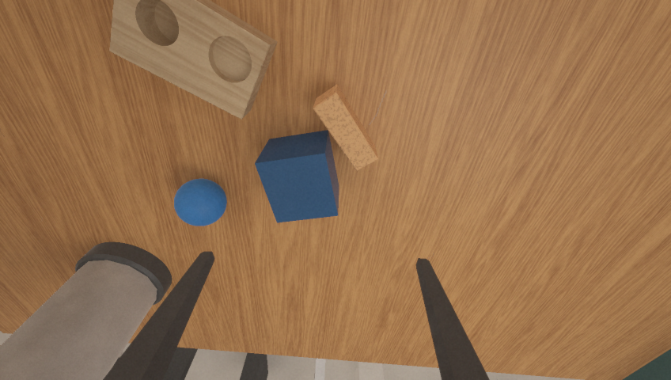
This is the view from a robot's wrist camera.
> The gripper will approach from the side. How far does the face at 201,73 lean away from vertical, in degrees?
90°.
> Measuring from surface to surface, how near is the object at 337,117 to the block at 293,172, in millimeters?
6 mm.
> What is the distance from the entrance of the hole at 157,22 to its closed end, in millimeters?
18 mm.
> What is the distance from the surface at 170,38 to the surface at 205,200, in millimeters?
112 mm.
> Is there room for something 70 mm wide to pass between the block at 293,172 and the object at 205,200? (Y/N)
N.
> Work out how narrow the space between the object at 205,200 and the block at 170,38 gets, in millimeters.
67 mm.
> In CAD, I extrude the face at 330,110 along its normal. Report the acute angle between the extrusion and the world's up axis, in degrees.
0°.
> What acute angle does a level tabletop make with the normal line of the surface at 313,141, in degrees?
0°.
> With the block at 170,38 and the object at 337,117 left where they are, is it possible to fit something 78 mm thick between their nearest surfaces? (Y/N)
N.
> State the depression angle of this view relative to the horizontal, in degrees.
57°.
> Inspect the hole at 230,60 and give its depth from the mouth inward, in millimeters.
7 mm.
